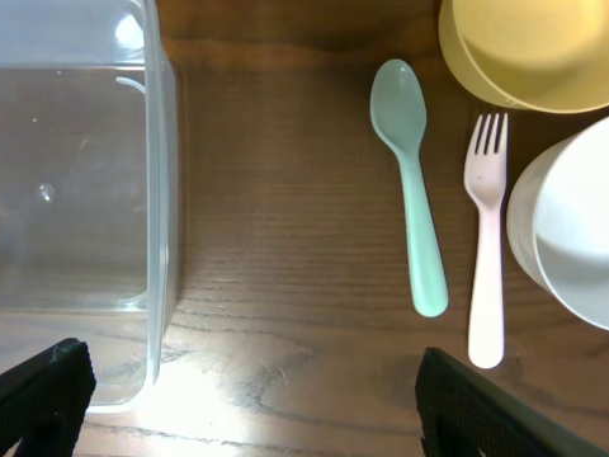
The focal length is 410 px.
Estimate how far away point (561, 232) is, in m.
0.258
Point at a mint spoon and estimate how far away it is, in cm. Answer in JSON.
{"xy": [411, 191], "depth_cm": 25.7}
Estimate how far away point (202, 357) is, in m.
0.275
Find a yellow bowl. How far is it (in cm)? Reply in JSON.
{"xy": [544, 51], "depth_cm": 25.0}
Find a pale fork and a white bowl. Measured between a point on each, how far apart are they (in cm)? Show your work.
Pale fork: at (487, 241), depth ~ 25.9 cm
White bowl: at (595, 229), depth ~ 25.7 cm
Difference in the image plane ~ 6.8 cm
Depth difference = 25.9 - 25.7 = 0.2 cm
Straight-line distance = sqrt(difference in the image plane**2 + depth difference**2) = sqrt(6.8**2 + 0.2**2) = 6.8 cm
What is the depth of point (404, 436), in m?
0.276
